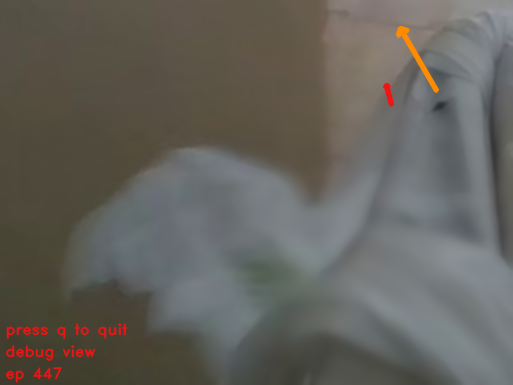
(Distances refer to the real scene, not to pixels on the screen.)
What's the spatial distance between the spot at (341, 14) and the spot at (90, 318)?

0.833 m

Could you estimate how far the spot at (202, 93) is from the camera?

0.518 m

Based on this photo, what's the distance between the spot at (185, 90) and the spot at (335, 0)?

0.744 m

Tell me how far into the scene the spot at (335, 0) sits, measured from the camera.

1.181 m

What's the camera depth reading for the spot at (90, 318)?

0.415 m

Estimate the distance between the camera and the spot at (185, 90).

0.487 m

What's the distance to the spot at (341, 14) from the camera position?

1.165 m

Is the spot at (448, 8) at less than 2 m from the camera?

yes

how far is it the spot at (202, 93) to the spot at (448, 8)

0.729 m

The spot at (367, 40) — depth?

1.127 m

